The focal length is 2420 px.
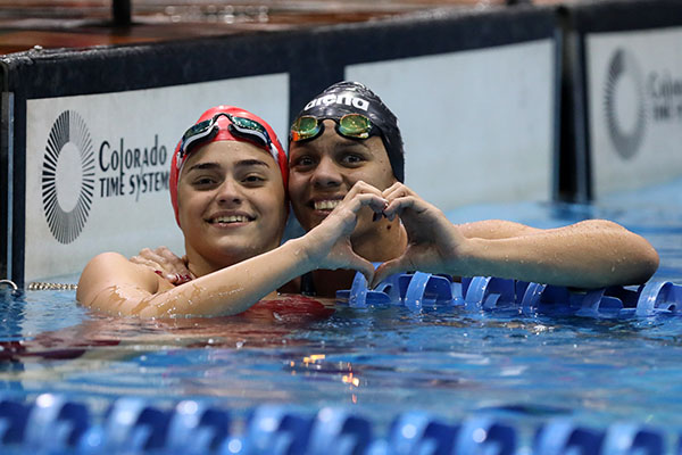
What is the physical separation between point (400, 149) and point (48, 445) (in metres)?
3.18

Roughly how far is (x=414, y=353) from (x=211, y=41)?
500cm

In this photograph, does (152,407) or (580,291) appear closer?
(152,407)

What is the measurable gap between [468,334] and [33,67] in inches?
105

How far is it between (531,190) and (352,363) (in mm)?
9729

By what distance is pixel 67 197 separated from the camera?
367 inches

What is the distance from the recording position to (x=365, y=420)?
15.9 ft

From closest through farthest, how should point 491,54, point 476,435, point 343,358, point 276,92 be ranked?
point 476,435 → point 343,358 → point 276,92 → point 491,54

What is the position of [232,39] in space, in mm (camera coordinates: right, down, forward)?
(-512, -887, 11398)

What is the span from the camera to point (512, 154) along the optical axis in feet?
50.6

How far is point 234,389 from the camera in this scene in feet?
17.9

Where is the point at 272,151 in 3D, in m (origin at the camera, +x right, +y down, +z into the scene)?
(-0.22, -0.24, 7.70)

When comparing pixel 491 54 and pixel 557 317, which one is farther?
pixel 491 54

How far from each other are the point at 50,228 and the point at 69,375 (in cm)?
348

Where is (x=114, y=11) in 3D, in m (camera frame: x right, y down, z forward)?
(-1.19, -1.13, 12.66)

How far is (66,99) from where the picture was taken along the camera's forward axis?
9320mm

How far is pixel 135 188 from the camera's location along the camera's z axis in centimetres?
1022

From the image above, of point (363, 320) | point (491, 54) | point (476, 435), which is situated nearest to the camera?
point (476, 435)

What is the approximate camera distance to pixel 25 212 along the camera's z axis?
8.82 meters

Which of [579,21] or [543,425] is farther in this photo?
[579,21]

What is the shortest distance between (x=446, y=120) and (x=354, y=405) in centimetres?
919

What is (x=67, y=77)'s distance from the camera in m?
9.31

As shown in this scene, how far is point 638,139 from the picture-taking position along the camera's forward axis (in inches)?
683
